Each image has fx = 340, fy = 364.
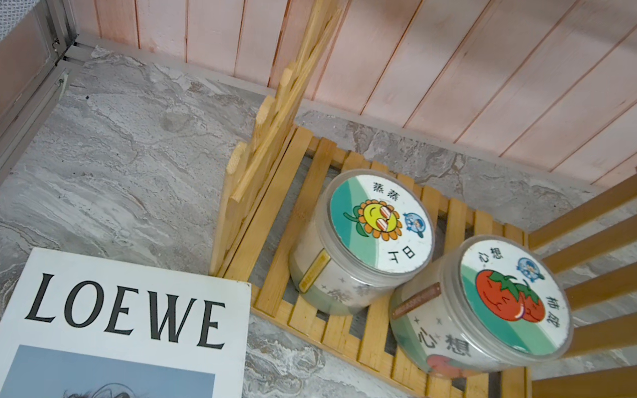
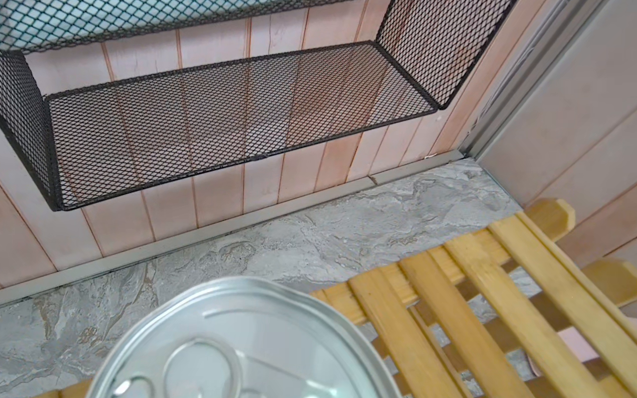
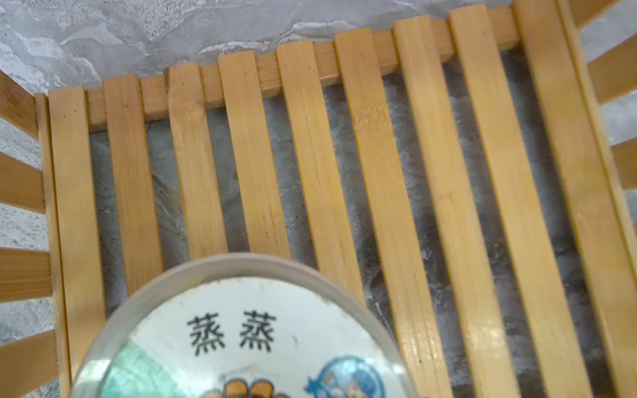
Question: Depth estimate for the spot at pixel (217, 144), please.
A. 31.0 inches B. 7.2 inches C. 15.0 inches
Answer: B

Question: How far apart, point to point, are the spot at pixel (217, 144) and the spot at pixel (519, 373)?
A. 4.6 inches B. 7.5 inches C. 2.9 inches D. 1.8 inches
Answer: B

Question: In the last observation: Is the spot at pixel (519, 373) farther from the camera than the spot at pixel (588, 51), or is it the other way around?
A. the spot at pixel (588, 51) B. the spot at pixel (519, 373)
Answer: A

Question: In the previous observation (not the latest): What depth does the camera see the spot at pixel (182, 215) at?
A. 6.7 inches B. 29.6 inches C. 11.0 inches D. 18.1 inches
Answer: D

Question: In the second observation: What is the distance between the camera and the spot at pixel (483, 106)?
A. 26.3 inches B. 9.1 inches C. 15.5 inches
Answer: A

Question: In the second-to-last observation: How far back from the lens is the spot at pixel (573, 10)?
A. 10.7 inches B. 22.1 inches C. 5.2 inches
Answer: B

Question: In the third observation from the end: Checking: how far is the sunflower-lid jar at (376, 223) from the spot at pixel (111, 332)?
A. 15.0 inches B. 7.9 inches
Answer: B

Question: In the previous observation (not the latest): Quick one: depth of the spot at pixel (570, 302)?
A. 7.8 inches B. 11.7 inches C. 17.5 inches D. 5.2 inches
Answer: A

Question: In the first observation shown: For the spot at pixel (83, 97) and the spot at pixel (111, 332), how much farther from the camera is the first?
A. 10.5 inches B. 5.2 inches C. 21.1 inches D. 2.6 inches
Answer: B

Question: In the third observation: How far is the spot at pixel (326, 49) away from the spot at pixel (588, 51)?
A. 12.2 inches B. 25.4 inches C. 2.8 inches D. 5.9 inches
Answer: D

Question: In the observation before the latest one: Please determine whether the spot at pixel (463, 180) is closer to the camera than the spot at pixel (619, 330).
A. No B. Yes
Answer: A

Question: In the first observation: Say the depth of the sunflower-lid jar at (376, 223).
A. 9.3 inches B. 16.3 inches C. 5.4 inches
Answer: A

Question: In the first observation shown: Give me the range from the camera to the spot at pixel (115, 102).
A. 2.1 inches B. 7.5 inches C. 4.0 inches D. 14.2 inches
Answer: D

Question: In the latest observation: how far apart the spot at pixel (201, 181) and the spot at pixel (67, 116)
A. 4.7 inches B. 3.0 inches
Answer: B

